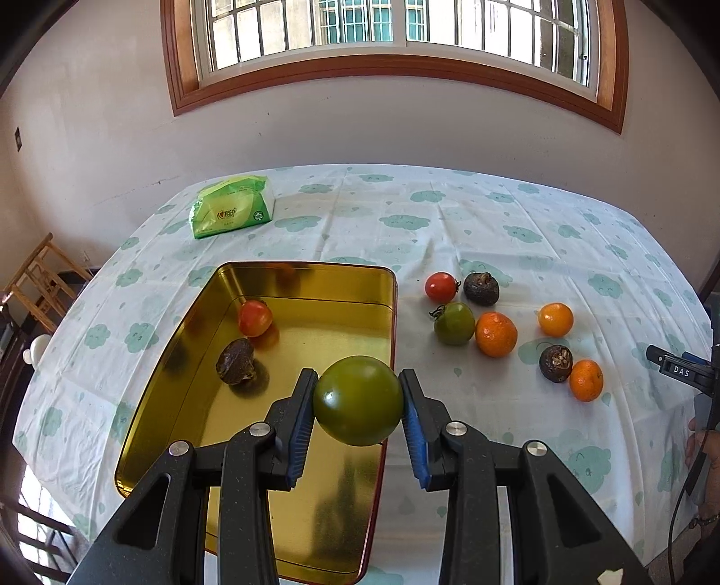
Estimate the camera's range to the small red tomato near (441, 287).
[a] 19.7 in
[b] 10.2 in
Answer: [b] 10.2 in
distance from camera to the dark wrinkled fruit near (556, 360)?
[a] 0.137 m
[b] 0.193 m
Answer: [b] 0.193 m
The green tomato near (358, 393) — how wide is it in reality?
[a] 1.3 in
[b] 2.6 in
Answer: [a] 1.3 in
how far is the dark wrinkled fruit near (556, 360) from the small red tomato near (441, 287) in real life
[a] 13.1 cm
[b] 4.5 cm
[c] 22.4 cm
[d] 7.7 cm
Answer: [a] 13.1 cm
